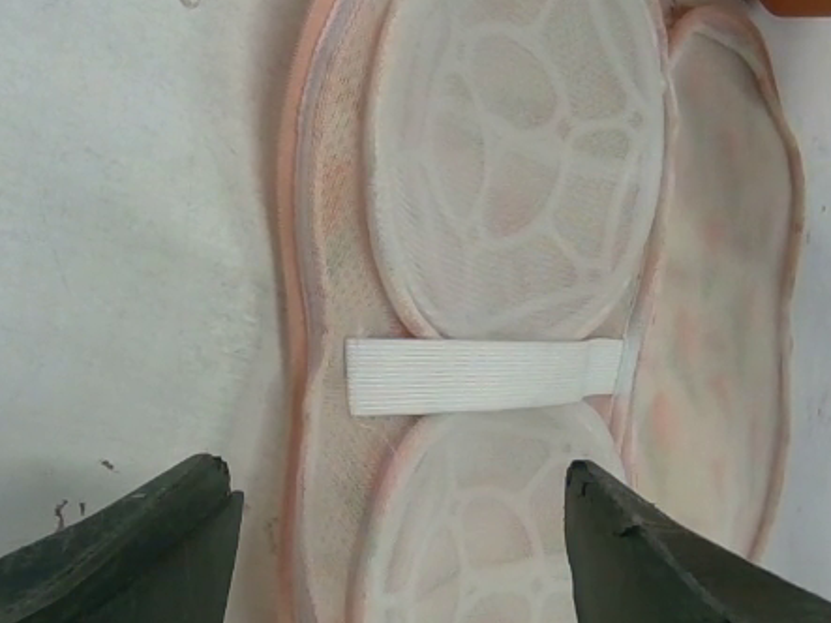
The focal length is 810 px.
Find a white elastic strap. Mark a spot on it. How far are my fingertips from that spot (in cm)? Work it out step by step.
Where the fingertips would meet: at (395, 474), depth ≈ 14.9 cm
White elastic strap: at (407, 376), depth ≈ 24.6 cm
Forward = object depth - fingertip depth = 24.6 - 14.9 = 9.7 cm
Right of the fingertips ≈ 0.1 cm
Down from the fingertips ≈ -1.9 cm
Total distance = √(forward² + right² + down²) = √(9.7² + 0.1² + (-1.9)²) = 9.9 cm
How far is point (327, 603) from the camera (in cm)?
21.2
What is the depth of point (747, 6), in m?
0.404
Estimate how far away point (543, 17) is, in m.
0.273
